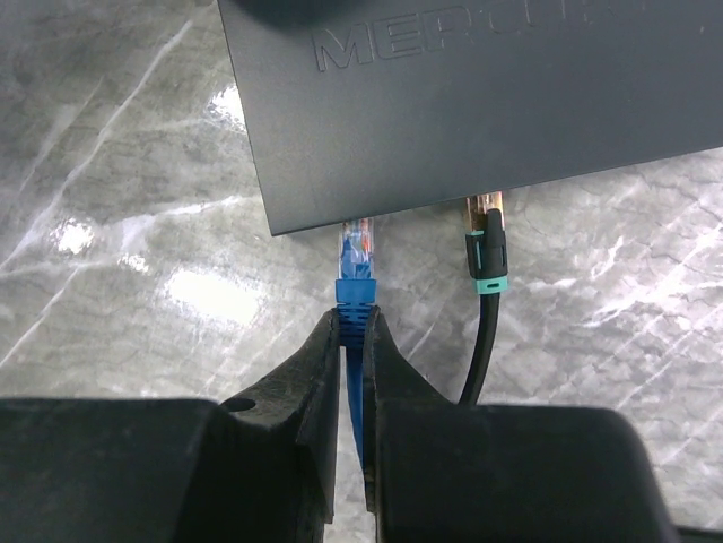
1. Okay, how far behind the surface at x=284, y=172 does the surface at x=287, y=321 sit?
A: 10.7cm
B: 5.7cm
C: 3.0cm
C
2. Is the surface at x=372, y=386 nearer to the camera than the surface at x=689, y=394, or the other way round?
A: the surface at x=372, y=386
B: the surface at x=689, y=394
A
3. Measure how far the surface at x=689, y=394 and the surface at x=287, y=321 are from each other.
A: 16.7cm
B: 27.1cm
A
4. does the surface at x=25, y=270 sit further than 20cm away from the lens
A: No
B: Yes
A
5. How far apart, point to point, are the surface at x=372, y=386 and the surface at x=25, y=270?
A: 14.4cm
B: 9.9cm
A
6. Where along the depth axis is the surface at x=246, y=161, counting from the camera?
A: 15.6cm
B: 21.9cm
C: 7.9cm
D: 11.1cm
A
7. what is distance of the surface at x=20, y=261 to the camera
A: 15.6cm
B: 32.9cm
A
